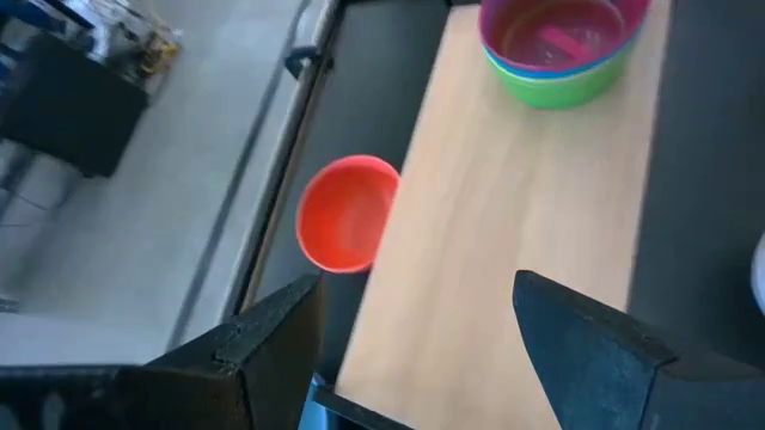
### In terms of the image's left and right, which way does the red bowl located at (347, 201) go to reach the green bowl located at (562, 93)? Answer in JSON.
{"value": "right"}

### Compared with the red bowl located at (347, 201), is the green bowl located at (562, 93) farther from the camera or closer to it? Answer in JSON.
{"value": "closer"}

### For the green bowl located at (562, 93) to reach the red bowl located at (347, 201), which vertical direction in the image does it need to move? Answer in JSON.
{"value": "down"}

